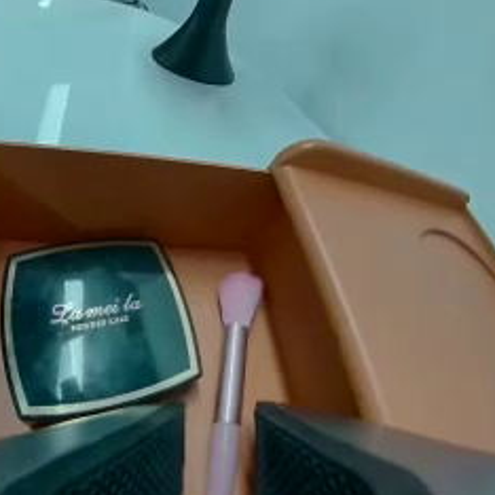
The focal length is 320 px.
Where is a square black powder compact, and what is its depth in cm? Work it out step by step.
Location: (96, 324)
Opposite edges: (3, 343), (184, 309)
Span in pixels = √((184 − 3)² + (343 − 309)²) = 184 px
True span ≈ 6.8 cm
Distance = focal length × true span ÷ span in pixels = 320 × 6.8 ÷ 184 = 11.8 cm
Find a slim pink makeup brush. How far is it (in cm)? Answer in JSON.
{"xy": [223, 415], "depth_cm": 11.3}
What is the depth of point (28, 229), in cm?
12.8
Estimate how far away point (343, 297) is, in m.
0.095
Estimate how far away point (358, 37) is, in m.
0.311
